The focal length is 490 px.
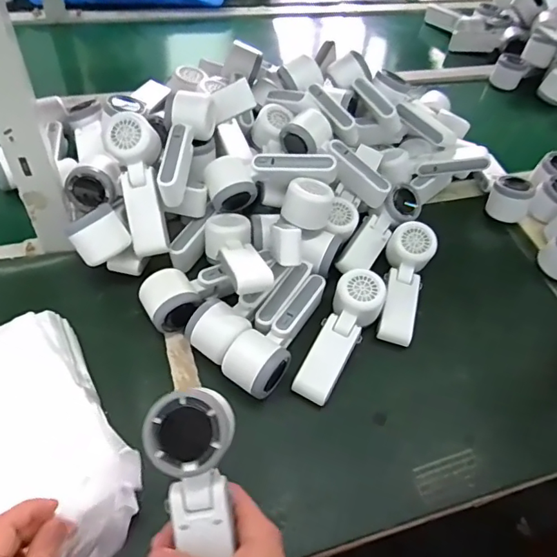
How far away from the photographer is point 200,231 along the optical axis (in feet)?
1.99

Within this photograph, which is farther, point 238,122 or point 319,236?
point 238,122

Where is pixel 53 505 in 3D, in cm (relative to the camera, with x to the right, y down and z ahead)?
(-16.4, 16.6, 35.6)

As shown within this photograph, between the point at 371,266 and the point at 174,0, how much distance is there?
848 millimetres

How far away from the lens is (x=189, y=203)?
23.21 inches

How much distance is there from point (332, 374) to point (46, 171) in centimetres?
37.9

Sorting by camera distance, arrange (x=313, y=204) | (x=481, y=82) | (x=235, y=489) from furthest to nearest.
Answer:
(x=481, y=82), (x=313, y=204), (x=235, y=489)

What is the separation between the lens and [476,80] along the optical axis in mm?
1042

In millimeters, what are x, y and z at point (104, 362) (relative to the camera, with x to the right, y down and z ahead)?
(-208, 101, 584)

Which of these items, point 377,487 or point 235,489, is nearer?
point 235,489

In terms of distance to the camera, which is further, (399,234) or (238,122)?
(238,122)

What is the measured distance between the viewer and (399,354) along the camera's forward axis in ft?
1.92

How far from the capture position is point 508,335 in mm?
636

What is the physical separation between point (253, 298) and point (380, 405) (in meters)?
0.18

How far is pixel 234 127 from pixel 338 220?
206mm

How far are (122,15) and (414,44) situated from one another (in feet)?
2.36

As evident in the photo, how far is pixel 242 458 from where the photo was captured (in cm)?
48.5

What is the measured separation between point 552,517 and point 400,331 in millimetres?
861

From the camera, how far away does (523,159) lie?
3.550ft

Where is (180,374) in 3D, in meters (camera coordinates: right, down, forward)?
(-0.107, 0.105, 0.529)

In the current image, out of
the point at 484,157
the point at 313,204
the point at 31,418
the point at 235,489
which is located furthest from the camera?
the point at 484,157

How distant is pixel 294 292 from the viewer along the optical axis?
0.57m

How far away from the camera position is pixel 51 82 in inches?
43.24
